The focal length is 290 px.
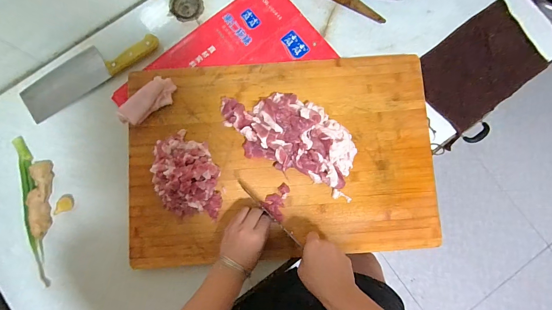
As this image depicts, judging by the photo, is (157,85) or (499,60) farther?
(499,60)

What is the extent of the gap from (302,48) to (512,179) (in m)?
1.258

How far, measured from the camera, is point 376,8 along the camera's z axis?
608 millimetres

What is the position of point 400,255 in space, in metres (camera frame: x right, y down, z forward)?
(0.524, 0.421, 1.221)

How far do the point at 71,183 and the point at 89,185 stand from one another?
0.035 metres

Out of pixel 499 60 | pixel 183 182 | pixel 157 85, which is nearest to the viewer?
pixel 183 182

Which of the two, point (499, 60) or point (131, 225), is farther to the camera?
point (499, 60)

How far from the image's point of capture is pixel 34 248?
54.0cm

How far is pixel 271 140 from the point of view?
51.8cm

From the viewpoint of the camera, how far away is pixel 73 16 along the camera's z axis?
557 mm

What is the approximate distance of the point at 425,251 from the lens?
1225 millimetres

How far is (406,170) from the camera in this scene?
54.8 centimetres

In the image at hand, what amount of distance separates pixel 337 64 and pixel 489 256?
1.204 m

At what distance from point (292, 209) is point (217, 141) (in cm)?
18.9

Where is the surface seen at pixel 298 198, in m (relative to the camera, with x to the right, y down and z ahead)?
(0.041, 0.080, 0.535)

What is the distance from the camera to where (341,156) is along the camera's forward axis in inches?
21.05

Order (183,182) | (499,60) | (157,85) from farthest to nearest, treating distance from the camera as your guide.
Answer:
1. (499,60)
2. (157,85)
3. (183,182)

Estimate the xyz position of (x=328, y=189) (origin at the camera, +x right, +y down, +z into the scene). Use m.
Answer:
(0.097, 0.064, 0.535)

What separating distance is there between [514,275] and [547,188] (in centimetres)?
42.0

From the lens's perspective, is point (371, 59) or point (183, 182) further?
point (371, 59)

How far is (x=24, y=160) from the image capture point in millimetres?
556

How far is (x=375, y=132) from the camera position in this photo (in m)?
0.556

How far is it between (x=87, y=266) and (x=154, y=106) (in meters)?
0.333
